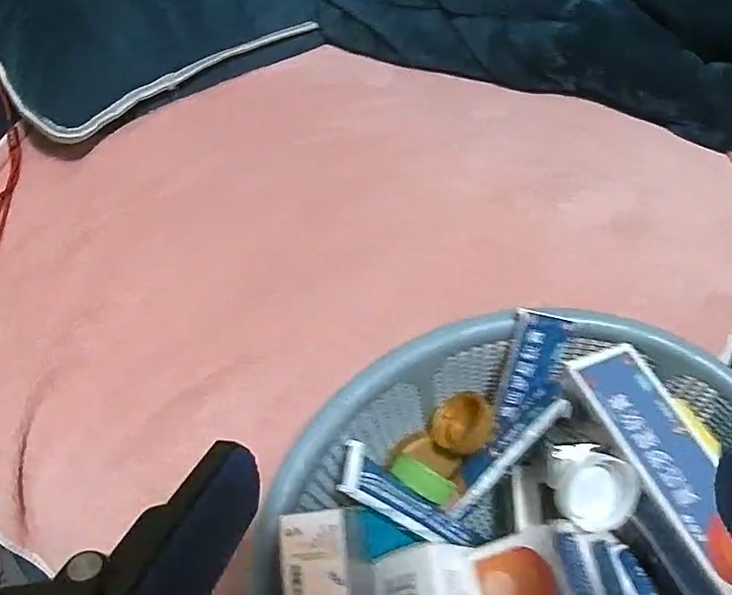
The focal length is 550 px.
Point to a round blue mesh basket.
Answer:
(307, 456)

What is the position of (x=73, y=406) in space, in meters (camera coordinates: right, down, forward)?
(-0.188, 0.066, 0.308)

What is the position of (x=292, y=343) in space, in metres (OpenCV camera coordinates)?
(-0.046, 0.028, 0.336)

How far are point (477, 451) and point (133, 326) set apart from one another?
0.231m

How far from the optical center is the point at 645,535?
0.634 ft

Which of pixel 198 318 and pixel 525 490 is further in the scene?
pixel 198 318

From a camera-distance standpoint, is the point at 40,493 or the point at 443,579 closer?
the point at 443,579

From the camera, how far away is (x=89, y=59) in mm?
431

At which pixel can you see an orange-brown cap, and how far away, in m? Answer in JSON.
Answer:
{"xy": [460, 422], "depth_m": 0.253}

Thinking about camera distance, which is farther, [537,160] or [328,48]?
[328,48]

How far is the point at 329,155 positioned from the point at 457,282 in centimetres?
15.6

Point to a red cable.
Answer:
[12, 155]

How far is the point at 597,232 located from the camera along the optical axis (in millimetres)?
393

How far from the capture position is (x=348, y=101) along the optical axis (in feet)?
1.575

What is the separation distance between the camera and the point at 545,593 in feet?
0.557

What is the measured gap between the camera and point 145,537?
81 mm

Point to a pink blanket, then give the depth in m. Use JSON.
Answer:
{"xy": [314, 230], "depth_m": 0.387}

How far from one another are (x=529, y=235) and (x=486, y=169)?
0.252 feet

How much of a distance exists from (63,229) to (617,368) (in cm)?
38.6

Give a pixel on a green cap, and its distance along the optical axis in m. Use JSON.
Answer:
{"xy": [424, 476], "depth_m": 0.234}

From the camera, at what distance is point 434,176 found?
42.5cm

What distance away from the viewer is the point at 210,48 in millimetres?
469
